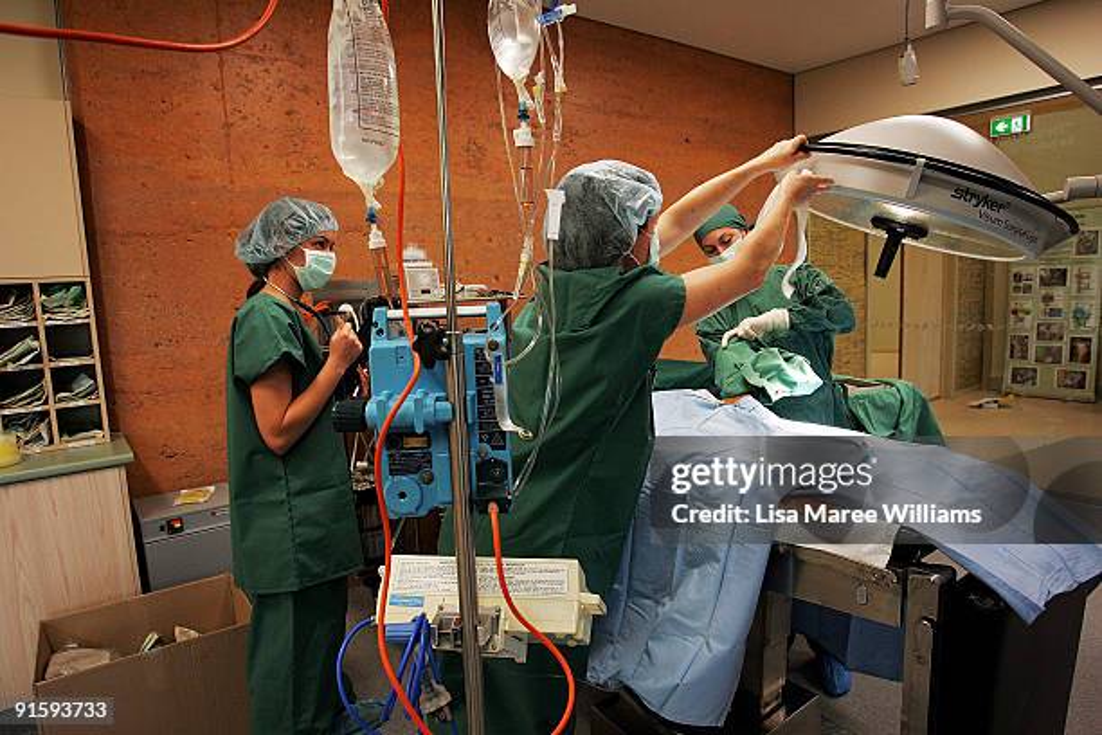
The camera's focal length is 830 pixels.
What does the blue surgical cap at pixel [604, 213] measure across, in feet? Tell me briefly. Roughly 0.9 feet.
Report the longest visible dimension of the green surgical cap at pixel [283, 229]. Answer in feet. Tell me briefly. Looks like 1.0 feet.
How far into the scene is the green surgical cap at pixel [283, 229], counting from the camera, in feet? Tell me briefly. 7.8 feet.
